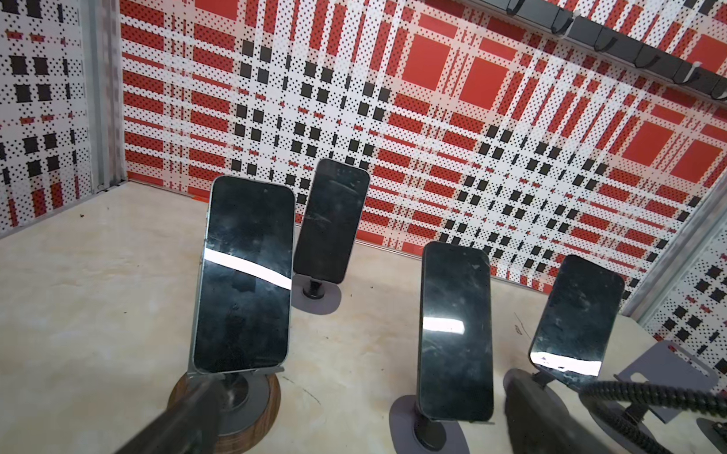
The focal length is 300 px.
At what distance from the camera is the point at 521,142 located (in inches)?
23.70

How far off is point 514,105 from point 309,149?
40.5 cm

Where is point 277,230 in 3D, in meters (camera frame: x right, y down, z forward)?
(-0.076, 0.003, 0.264)

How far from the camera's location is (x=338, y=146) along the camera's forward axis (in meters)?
0.601

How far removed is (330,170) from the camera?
38.2 centimetres

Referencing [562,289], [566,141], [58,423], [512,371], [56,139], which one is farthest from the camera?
[566,141]

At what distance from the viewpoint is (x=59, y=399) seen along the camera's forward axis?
0.784 ft

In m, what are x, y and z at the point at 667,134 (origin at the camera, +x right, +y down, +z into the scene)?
(0.602, -0.173, 0.590)

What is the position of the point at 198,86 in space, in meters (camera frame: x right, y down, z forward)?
(-0.299, -0.239, 0.542)

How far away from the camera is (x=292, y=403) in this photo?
292mm

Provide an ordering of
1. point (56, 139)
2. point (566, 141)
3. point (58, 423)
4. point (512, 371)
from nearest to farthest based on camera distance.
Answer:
point (58, 423) → point (512, 371) → point (56, 139) → point (566, 141)

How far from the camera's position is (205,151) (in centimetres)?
59.3

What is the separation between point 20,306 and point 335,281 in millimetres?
318

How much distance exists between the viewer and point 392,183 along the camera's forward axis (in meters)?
0.638

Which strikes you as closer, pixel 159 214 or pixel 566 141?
pixel 159 214

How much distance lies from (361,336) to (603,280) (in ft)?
1.019

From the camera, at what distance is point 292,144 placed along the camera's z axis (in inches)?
23.43

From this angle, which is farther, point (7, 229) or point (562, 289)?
point (7, 229)

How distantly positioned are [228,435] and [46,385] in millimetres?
154

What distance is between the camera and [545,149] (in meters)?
0.608

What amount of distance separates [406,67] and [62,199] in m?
0.634

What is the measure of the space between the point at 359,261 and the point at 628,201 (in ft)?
1.971

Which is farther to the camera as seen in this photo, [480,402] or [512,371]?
[512,371]
